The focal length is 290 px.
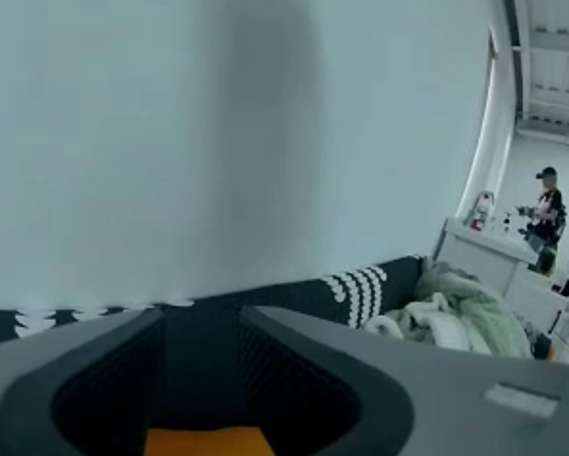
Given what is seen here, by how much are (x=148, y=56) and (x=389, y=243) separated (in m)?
0.911

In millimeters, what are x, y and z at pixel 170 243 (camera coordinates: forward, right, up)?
(376, -152, -25)

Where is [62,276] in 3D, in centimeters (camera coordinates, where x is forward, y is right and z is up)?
(27.9, -25.3, -6.8)

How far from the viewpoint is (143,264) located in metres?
0.356

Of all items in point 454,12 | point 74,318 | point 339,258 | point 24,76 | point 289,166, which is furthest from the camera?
point 454,12

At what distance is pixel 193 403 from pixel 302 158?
427 mm

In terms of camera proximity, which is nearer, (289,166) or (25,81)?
(25,81)

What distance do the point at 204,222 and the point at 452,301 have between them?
2.676 feet

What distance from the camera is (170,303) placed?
0.401 metres

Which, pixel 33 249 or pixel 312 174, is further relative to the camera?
pixel 312 174

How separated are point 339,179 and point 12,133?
0.580m

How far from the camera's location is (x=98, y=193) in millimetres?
278

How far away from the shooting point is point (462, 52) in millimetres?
1110

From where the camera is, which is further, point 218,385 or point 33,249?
point 218,385

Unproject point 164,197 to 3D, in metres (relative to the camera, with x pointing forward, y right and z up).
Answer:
(0.344, -0.150, 0.036)

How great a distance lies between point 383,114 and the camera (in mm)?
689

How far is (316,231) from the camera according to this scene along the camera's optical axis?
0.631 m

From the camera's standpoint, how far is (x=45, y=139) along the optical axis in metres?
0.214

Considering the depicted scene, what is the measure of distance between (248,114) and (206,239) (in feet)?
0.638

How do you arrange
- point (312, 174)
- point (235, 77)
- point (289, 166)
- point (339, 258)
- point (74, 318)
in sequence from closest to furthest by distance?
point (74, 318), point (235, 77), point (289, 166), point (312, 174), point (339, 258)

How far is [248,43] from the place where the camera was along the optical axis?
35.0cm

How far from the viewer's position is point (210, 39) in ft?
1.007

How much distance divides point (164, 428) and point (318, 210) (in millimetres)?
460
